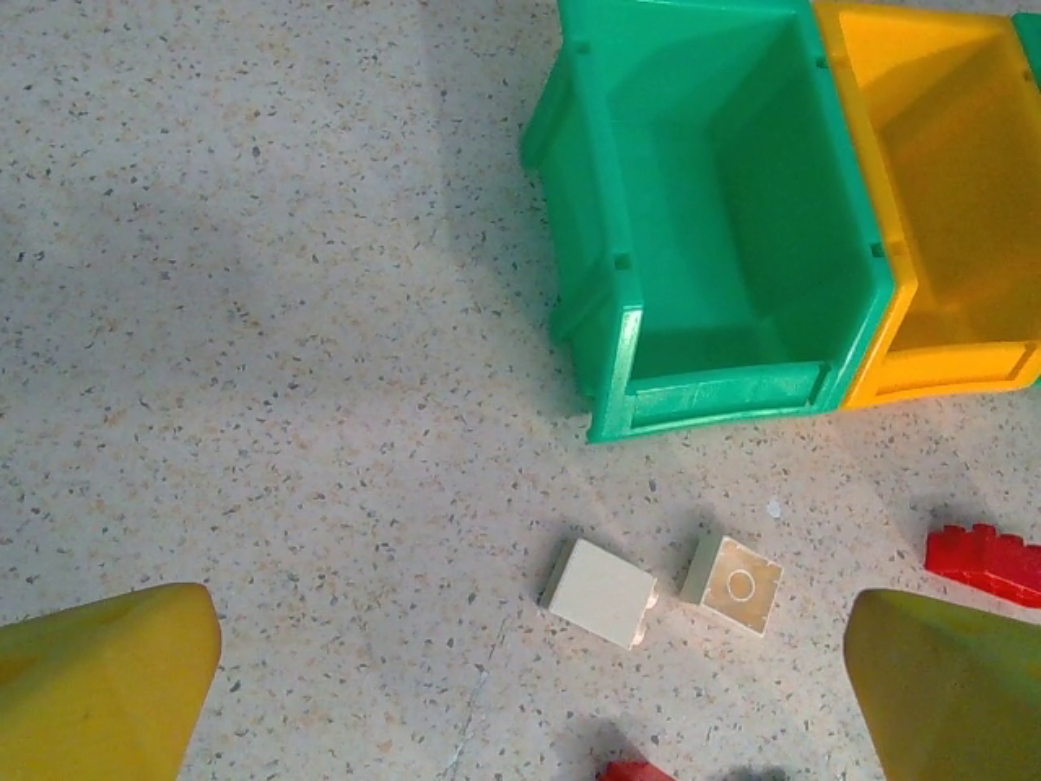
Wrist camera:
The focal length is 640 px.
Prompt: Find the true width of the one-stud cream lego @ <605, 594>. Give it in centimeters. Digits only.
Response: 4.0

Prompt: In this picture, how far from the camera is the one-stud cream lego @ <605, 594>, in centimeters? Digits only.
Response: 25.5

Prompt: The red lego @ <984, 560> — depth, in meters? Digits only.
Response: 0.289

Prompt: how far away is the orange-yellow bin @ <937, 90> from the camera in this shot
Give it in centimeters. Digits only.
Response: 33.7

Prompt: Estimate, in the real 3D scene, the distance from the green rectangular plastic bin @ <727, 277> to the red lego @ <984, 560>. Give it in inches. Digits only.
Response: 7.0

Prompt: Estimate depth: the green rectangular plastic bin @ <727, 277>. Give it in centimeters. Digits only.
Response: 32.4

